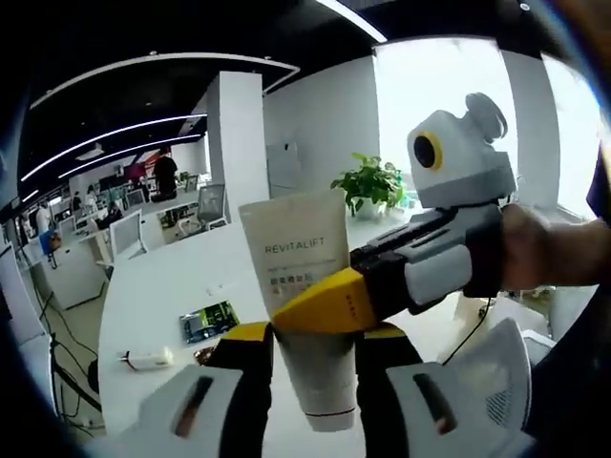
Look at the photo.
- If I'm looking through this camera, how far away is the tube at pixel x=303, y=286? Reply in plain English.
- That's 0.10 metres.
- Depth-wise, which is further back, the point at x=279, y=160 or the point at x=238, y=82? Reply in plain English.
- The point at x=279, y=160 is the farther one.
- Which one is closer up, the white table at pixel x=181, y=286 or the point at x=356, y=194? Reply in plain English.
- Closer: the white table at pixel x=181, y=286
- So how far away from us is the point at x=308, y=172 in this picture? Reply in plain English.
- It's about 3.25 metres away.
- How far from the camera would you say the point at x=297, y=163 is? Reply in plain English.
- I'd estimate 3.32 metres.
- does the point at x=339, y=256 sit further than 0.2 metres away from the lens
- no
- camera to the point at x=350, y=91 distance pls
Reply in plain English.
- Maybe 2.30 metres.
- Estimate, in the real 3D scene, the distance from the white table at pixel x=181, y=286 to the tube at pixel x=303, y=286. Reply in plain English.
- It's about 0.66 metres.
